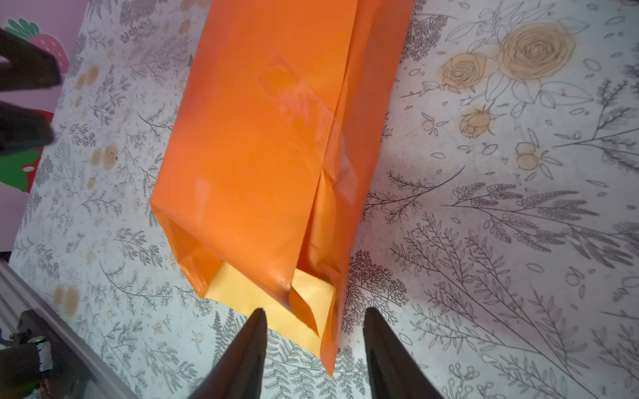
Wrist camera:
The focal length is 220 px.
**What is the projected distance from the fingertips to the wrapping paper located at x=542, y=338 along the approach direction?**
2.0 centimetres

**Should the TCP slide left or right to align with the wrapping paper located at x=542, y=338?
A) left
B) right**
B)

